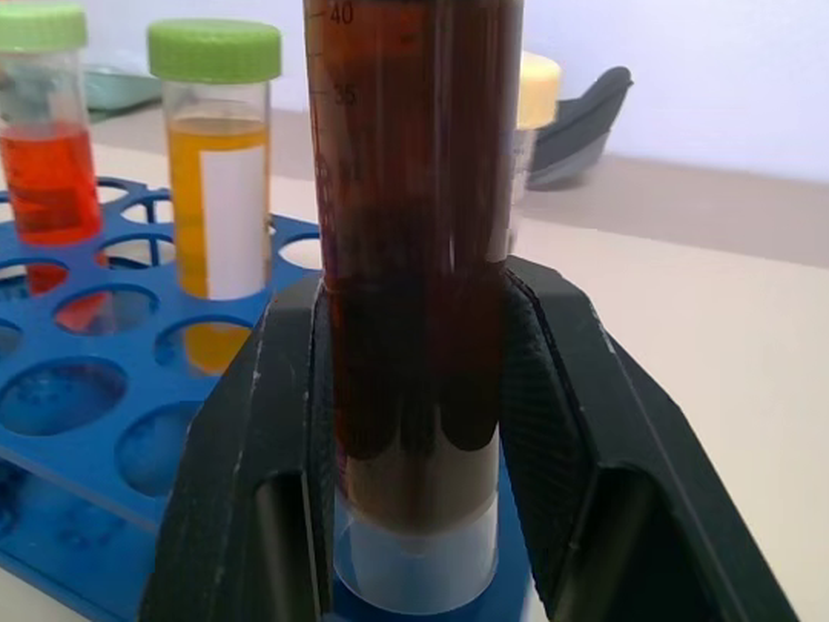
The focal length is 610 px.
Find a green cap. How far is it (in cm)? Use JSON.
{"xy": [209, 52], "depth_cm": 15.2}
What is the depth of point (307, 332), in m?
0.075
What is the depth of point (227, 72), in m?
0.155
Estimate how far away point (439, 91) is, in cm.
7.0
